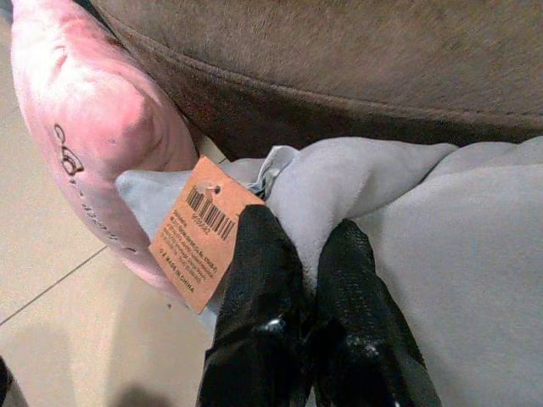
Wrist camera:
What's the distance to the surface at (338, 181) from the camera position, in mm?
Roughly 91mm.
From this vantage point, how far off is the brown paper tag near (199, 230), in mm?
Roughly 117mm.
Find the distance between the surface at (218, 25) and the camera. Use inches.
Roughly 7.1in.
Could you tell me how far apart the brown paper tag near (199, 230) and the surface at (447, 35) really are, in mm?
Roughly 121mm.
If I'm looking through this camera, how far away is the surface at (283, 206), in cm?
Roughly 8.9cm.
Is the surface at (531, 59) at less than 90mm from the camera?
No.
